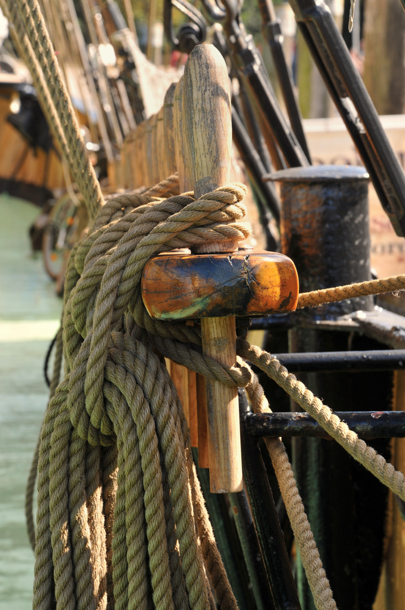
(1) Where along the depth axis is the wooden belaying pin at <218, 271>, counting from the camera, in m?
Solution: 0.871 meters
(2) what depth is pixel <189, 274> at
[m]
Solution: 0.870 meters
(3) Distance between the wooden belaying pin at <218, 271> and the light wooden pin at <207, 179> please
[m]
Solution: 0.094 meters
